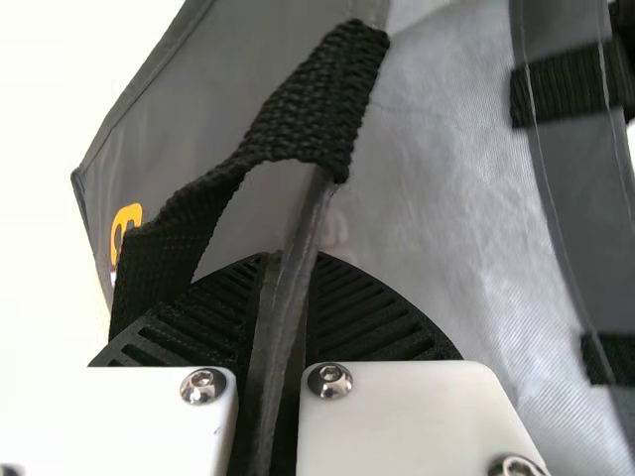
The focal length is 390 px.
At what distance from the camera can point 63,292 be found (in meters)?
0.38

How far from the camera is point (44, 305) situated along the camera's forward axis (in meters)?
0.37

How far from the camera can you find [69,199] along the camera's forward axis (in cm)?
40.1

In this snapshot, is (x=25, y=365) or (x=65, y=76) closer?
(x=25, y=365)

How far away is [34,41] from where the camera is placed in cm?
41.4

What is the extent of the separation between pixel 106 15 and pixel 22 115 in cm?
16.1

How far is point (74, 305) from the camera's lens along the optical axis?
1.257ft

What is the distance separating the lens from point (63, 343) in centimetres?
37.1

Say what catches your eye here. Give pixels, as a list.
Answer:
- bag [417, 198]

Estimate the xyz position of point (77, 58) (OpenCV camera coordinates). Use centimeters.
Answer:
(-27.2, -20.3, 43.6)

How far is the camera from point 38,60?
0.41 metres

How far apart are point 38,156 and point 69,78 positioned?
9.9 cm

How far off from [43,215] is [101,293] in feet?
0.31

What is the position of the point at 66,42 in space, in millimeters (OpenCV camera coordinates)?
(-282, -219, 432)

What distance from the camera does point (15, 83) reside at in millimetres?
396

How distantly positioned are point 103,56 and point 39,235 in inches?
8.84

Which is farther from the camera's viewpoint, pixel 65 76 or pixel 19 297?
pixel 65 76

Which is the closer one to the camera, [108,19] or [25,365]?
[25,365]
